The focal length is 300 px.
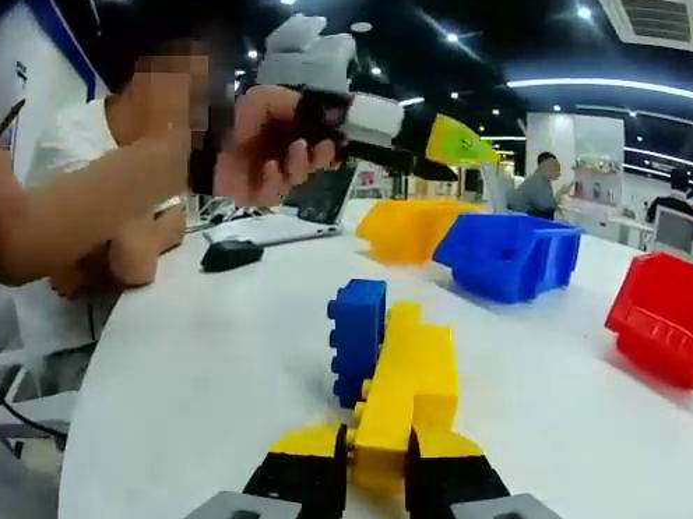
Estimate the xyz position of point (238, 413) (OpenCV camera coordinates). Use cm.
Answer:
(-6.1, 8.2, 13.8)

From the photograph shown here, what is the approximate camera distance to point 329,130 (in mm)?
188

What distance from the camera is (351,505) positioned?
86 mm

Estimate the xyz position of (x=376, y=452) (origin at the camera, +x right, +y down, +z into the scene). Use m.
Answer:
(0.009, 0.066, 0.085)

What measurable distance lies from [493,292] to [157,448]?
0.298 metres

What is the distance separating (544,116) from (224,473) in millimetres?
5665

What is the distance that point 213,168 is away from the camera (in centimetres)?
19.1

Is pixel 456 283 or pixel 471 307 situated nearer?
pixel 471 307

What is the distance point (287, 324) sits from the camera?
240mm

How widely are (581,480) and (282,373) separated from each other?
18.2 centimetres

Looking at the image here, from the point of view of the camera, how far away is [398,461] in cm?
8.4

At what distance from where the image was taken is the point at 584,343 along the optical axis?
0.179 m

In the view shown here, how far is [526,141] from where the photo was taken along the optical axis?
4.223m

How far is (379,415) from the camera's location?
0.099 m

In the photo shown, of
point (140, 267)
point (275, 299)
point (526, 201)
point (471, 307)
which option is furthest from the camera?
point (526, 201)

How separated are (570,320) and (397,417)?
9.07 inches

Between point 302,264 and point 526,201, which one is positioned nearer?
point 302,264

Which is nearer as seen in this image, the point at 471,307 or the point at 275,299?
the point at 471,307

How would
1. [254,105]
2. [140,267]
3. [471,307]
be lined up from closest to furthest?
[254,105] < [471,307] < [140,267]

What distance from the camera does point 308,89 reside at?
173 millimetres

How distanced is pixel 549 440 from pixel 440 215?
1.112 ft

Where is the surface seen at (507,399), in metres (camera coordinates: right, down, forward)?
(0.092, 0.080, 0.137)

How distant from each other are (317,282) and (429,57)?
13.011 ft
